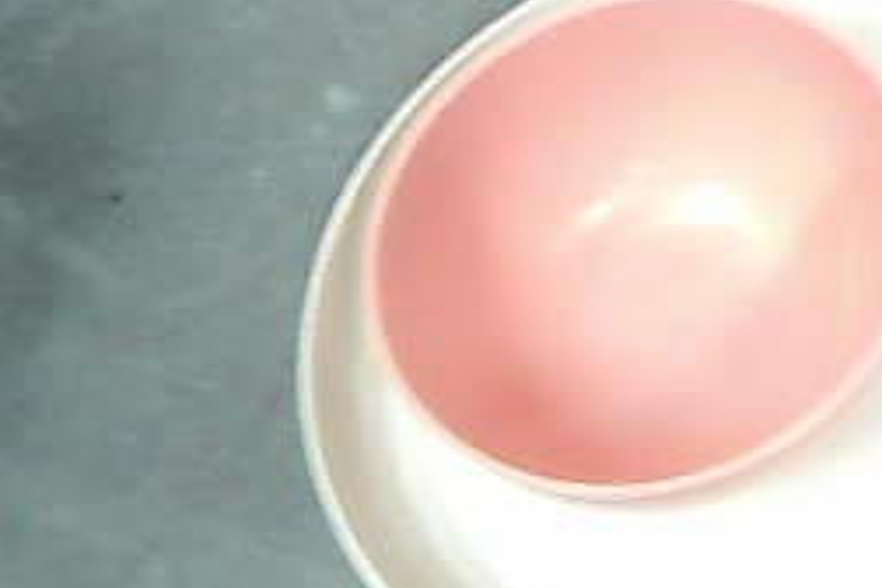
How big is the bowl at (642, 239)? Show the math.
Physical size ≈ 12.1 cm
Opposite edges: (455, 433), (841, 47)
Size in the image = √((841 − 455)² + (433 − 47)²) = 546 px
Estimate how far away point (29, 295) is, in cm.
43.5
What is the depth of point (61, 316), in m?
0.430
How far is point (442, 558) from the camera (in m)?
0.366
